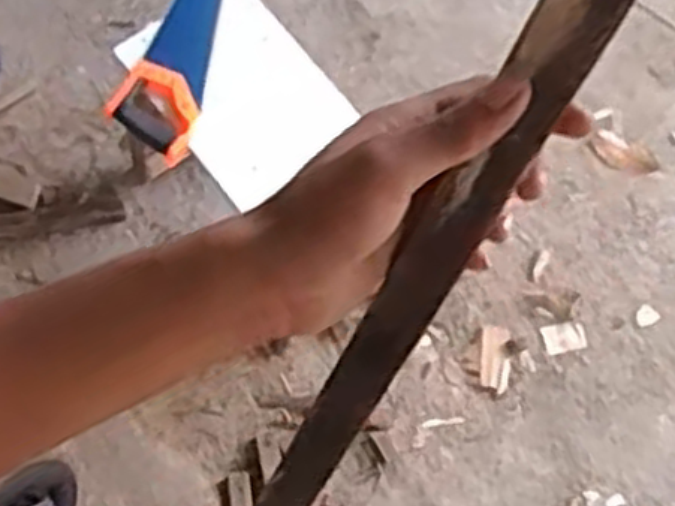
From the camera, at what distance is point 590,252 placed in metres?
1.678

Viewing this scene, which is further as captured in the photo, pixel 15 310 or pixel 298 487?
pixel 298 487

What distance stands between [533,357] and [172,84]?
2.232 feet

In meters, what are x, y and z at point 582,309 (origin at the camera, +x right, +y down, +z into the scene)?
(0.379, 0.090, 1.644)

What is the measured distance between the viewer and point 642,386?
161.2 centimetres

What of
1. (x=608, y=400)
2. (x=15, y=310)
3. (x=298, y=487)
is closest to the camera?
(x=15, y=310)

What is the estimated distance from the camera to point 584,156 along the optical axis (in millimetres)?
1771

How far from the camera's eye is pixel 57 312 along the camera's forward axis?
397 millimetres

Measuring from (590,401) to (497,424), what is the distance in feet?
0.490

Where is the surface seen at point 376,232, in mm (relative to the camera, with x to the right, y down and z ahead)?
(14, -7, 397)

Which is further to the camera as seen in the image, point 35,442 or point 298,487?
point 298,487

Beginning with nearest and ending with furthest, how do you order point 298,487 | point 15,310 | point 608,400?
1. point 15,310
2. point 298,487
3. point 608,400

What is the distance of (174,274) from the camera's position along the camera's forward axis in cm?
40.1

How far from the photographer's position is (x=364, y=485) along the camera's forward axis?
1.501 meters

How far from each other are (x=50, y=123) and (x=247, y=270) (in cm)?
135.3

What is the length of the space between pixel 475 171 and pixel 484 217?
0.021 meters

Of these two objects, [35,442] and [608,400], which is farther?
[608,400]

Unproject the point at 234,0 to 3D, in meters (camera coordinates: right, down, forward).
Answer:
(-0.150, -0.358, 1.507)

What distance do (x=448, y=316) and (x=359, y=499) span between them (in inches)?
12.79

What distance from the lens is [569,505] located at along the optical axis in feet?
5.033

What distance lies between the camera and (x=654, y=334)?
5.410 feet

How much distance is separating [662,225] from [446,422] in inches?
19.46

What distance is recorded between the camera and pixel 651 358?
163.2cm
